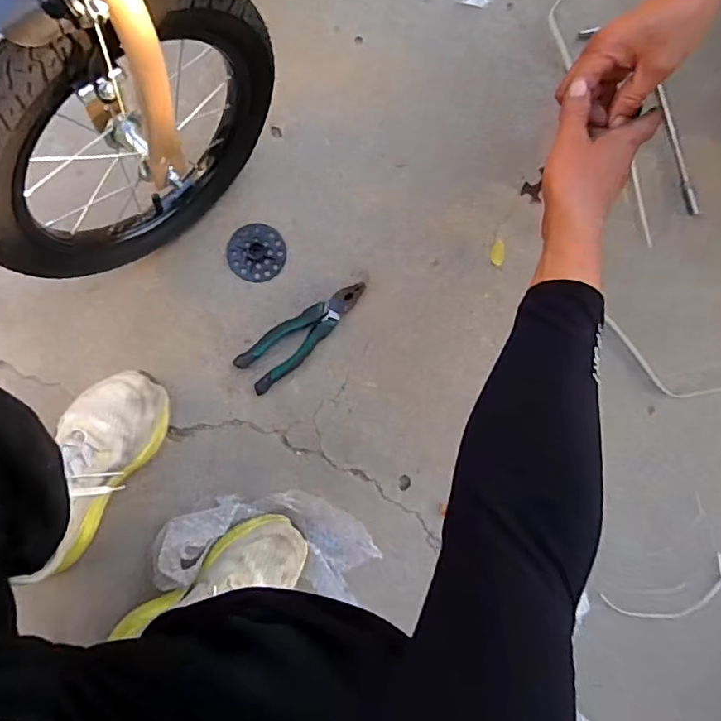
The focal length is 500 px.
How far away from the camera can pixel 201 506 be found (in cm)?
65.8

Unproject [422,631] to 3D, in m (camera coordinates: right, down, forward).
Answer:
(0.034, 0.151, 0.309)

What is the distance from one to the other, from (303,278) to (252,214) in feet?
0.353

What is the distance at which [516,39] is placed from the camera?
0.663 meters

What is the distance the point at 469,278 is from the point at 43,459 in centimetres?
52.4

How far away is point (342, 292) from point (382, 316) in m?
0.062

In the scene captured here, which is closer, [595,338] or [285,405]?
[595,338]

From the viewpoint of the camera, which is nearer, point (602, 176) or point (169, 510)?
point (602, 176)

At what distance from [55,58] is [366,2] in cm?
49.1

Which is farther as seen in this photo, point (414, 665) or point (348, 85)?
point (348, 85)

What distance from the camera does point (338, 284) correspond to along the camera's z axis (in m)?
0.662

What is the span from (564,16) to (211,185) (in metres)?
0.535

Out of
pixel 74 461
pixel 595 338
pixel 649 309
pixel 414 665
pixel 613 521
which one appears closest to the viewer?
pixel 414 665

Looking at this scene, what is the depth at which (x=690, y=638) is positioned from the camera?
785mm

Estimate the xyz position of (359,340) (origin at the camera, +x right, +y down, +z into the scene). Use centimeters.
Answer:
(-0.3, -3.0, 66.6)

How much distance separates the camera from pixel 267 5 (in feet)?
2.000

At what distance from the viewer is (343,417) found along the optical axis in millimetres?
677

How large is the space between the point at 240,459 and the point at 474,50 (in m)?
0.637

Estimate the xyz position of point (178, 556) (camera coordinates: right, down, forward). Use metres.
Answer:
(-0.210, 0.219, 0.599)

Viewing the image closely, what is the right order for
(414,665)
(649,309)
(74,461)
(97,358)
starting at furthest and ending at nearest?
(649,309) → (97,358) → (74,461) → (414,665)

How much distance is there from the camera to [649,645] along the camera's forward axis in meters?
0.828

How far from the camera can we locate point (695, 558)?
2.418 feet

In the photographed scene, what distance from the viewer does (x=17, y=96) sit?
31.3cm
